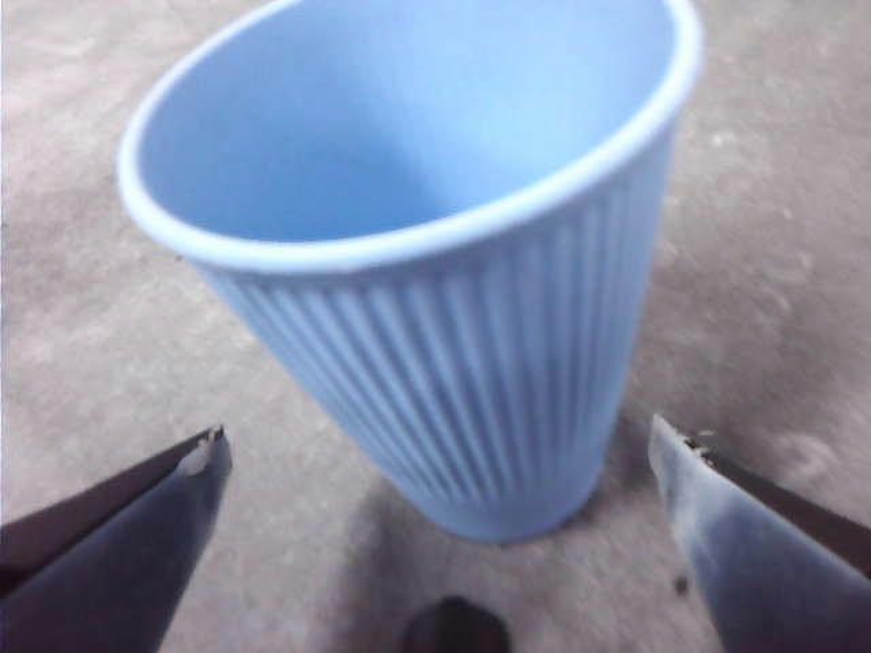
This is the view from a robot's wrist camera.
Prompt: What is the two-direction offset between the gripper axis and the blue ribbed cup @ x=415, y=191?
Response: Left 0.007 m / up 0.050 m

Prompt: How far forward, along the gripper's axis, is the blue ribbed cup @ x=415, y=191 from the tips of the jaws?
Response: About 0.030 m

